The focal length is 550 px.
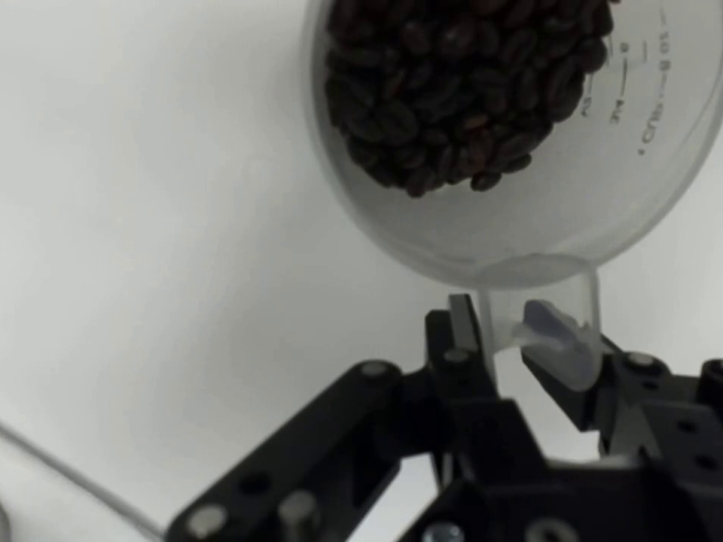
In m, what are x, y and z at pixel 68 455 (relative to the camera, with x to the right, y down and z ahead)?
(-0.129, 0.082, 0.254)

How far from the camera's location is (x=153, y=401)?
24.9 centimetres

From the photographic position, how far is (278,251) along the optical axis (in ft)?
0.759

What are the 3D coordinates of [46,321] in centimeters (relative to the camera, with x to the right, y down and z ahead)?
(-12.5, 2.0, 22.9)

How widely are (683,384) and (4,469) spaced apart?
269 mm

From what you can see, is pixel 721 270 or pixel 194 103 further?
pixel 721 270

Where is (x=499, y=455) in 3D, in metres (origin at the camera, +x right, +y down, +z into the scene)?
(0.022, 0.030, 0.088)

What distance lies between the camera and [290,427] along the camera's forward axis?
10.3cm

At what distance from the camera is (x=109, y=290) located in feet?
0.748

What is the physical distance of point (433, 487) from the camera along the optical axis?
291 mm

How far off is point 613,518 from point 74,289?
0.211 meters

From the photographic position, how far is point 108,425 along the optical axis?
0.251 meters

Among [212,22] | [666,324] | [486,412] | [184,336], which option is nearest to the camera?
[486,412]

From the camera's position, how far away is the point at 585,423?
0.137 metres

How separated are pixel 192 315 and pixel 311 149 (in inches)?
3.37

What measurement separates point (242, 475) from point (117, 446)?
19.2 cm

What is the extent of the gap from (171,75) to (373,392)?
148 millimetres

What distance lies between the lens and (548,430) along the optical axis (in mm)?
290

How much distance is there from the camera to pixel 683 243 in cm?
25.5

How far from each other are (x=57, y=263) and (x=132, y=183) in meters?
0.044

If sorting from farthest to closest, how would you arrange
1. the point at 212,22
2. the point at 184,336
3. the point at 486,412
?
the point at 184,336, the point at 212,22, the point at 486,412

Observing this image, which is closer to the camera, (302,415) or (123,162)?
(302,415)

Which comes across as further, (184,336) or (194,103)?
(184,336)
